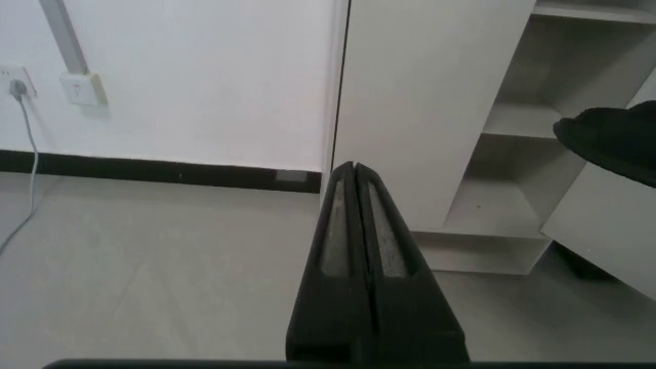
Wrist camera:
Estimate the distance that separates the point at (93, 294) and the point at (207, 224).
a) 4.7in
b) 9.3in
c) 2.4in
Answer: b) 9.3in
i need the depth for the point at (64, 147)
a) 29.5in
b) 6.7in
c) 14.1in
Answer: a) 29.5in
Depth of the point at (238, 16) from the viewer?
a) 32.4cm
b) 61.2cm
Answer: b) 61.2cm
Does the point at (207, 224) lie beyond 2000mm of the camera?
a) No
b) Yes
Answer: a) No
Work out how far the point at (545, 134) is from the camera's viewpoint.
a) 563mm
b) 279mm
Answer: a) 563mm
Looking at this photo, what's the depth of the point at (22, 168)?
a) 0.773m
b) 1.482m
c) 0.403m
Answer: a) 0.773m
